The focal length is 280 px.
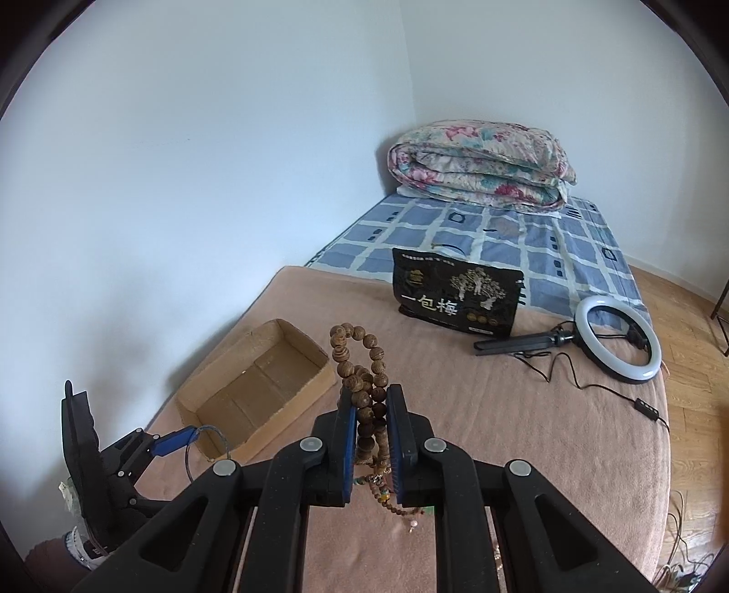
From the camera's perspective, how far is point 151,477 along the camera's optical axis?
0.346m

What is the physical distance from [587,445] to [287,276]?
0.758 m

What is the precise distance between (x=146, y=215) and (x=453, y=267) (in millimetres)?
565

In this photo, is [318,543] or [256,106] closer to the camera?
[318,543]

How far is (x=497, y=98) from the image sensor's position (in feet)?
3.175

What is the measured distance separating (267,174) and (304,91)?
0.955ft

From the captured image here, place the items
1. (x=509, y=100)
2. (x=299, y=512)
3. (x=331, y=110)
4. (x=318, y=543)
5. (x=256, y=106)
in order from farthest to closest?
(x=509, y=100), (x=331, y=110), (x=256, y=106), (x=318, y=543), (x=299, y=512)

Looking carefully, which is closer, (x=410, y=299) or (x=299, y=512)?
(x=299, y=512)

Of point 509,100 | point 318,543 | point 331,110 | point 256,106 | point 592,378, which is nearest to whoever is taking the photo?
point 318,543

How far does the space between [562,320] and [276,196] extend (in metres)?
0.743

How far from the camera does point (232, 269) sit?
596 millimetres

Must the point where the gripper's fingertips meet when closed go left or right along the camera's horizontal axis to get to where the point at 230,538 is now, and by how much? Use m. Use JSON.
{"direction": "left", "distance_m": 0.032}

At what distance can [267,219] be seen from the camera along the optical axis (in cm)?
64.9

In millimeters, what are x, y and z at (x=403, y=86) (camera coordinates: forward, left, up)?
(1040, -185, 1144)

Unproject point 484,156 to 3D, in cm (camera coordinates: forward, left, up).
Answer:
(84.2, -43.1, 58.9)

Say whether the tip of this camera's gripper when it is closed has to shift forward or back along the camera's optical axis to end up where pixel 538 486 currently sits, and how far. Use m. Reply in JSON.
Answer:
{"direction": "back", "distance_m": 0.078}

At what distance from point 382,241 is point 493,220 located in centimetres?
41.5

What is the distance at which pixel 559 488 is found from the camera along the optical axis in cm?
27.4

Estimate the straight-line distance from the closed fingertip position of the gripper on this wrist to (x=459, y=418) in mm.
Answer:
326

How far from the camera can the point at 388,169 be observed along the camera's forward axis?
1.026 meters

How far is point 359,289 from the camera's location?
0.652 m

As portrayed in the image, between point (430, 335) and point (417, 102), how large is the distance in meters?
1.358

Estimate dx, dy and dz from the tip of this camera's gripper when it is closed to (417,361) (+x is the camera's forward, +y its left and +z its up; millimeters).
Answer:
(361, -90, -42)

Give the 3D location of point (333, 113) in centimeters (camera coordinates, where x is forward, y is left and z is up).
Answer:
(72.2, 10.5, 64.9)

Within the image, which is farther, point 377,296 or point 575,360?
point 377,296

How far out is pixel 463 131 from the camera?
0.834 m

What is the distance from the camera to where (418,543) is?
26.7 cm
